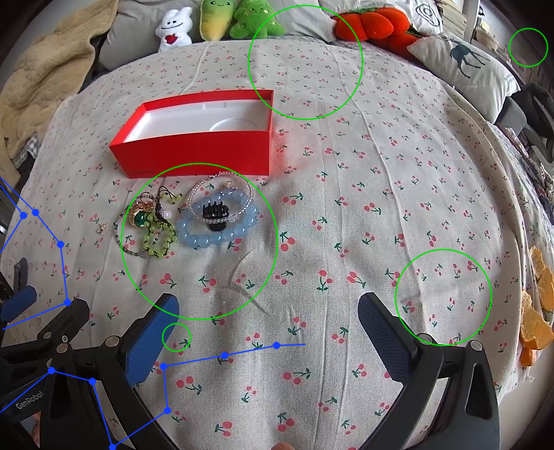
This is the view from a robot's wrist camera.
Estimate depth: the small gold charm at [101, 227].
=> approx. 7.2 inches
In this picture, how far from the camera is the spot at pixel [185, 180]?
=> approx. 8.4 inches
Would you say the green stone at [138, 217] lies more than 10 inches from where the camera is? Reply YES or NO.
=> NO
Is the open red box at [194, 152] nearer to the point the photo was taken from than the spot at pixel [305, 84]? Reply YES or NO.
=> YES
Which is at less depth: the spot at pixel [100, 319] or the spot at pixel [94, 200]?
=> the spot at pixel [100, 319]
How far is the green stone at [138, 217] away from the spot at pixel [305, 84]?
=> approx. 13.5 inches
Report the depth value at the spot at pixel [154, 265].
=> approx. 6.6 inches
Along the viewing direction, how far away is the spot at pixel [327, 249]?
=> approx. 6.9 inches
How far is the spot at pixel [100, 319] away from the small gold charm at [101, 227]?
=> approx. 4.1 inches
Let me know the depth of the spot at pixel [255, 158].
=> approx. 7.7 inches
